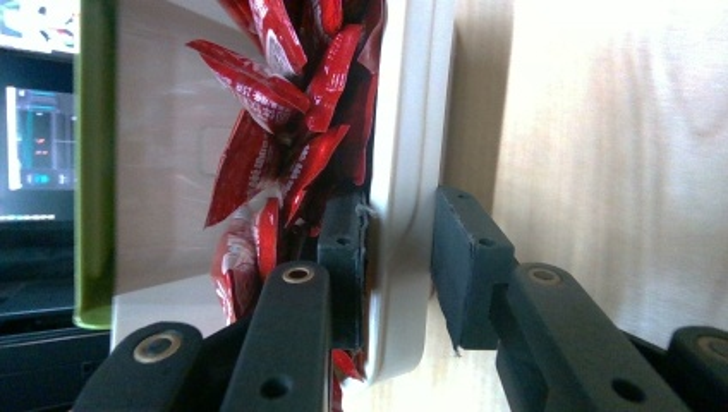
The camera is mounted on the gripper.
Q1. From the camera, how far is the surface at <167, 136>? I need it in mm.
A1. Estimated at 186 millimetres.

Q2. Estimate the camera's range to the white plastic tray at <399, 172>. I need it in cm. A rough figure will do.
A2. It's roughly 10 centimetres from the lens.

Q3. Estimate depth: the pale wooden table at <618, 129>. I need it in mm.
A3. Roughly 98 millimetres.

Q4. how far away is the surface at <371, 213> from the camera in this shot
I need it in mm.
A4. Close to 96 millimetres.

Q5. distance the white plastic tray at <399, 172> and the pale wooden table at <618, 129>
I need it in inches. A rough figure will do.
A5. Approximately 2 inches.

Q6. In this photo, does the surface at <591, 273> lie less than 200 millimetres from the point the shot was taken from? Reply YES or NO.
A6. YES

